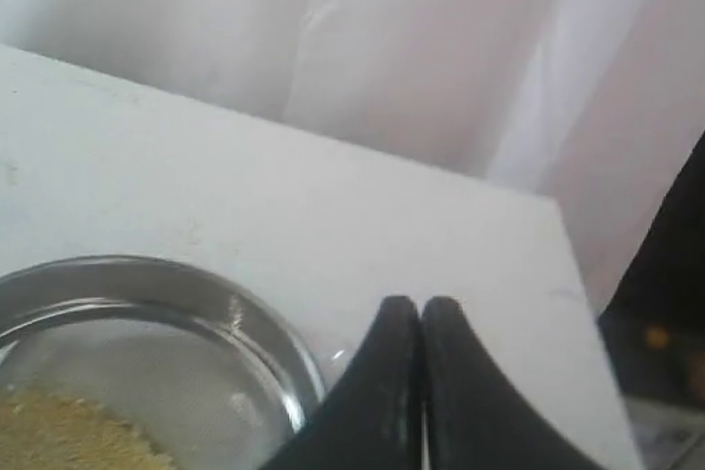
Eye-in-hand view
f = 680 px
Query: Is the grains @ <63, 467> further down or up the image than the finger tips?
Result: Down.
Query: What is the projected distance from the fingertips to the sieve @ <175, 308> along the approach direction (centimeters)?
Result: ~27.9 cm.
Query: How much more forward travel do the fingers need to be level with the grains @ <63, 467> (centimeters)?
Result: ~16.4 cm.
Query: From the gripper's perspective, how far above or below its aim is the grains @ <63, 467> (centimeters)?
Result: Down: 17.8 cm.
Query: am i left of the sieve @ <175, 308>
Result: No.
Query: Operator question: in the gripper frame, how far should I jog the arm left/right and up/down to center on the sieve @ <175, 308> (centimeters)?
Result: Left: 14.6 cm, then down: 16.1 cm.
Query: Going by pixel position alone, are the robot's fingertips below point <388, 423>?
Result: No.
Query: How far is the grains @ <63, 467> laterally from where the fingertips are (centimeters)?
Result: Left: 16.7 cm.
